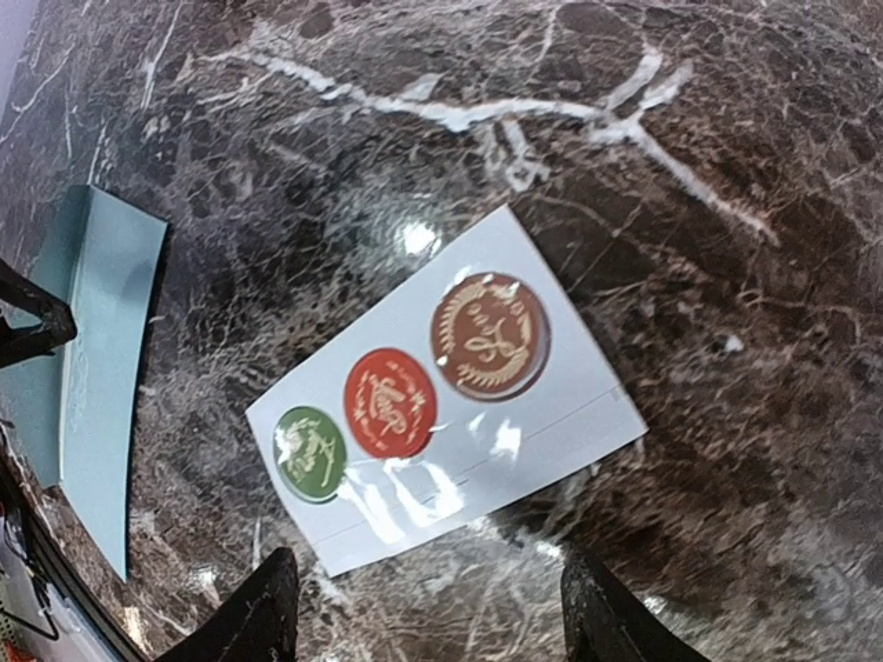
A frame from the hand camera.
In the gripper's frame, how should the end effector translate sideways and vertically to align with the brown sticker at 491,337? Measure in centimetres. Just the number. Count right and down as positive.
(+1.5, -3.4)
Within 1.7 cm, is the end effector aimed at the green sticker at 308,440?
No.
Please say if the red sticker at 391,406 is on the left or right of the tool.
left
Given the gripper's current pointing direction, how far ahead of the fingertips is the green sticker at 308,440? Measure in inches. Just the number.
2.2
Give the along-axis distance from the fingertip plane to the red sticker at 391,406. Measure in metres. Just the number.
0.049
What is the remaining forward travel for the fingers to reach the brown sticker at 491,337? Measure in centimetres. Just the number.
4.6
